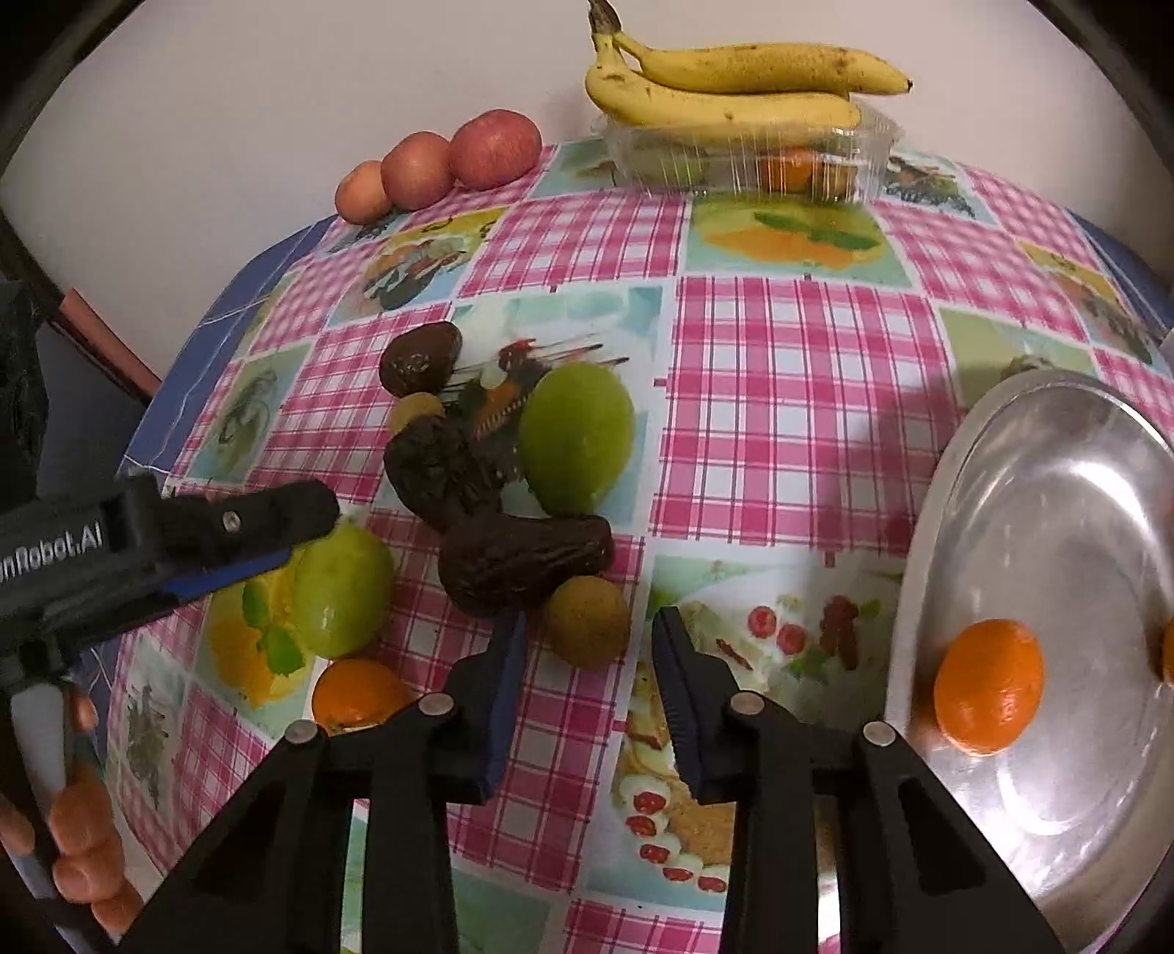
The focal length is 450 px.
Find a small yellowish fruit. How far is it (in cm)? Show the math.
Location: (588, 619)
Edge pixels: (585, 576), (585, 669)
Span in the image = 669 - 576 = 93 px
True span ≈ 2.7 cm
Depth = focal length * true span / span in the image = 450 * 2.7 / 93 = 13.1 cm
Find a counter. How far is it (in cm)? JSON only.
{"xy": [793, 382], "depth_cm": 15.4}
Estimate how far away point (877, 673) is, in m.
0.110
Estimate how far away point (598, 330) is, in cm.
18.9
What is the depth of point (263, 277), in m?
0.416
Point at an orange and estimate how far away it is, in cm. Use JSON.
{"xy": [355, 693], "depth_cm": 11.8}
